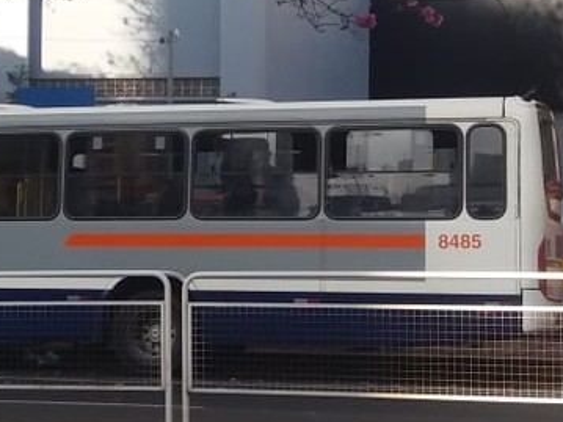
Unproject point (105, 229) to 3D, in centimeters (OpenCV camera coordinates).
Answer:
(-192, 21, 1686)

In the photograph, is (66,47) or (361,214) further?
(66,47)

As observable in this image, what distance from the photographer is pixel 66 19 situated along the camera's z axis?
100ft

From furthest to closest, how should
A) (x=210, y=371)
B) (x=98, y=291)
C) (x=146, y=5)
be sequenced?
(x=146, y=5)
(x=98, y=291)
(x=210, y=371)

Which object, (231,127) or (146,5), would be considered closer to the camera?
(231,127)

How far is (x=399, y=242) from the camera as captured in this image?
1616 centimetres

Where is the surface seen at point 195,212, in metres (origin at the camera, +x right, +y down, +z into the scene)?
(-0.93, 0.02, 16.67)

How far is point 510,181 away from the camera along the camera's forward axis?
1593cm

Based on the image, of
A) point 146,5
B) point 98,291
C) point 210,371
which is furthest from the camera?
point 146,5

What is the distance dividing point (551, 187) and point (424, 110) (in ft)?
5.19

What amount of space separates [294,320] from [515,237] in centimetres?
619

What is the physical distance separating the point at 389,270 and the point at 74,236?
3456 millimetres

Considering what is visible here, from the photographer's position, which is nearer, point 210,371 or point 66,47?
point 210,371

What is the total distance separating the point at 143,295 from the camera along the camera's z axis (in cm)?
1486

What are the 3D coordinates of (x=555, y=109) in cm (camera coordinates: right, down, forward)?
(556, -208, 3191)

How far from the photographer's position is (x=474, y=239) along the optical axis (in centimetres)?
1599

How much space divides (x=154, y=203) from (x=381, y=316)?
22.7 feet

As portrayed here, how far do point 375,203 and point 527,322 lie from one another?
6.56 meters

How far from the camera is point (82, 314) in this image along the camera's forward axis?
11402 mm

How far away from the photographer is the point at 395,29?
3307 cm

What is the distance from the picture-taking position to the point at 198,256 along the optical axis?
16622mm

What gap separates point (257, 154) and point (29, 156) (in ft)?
8.58

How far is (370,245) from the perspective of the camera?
53.2 ft
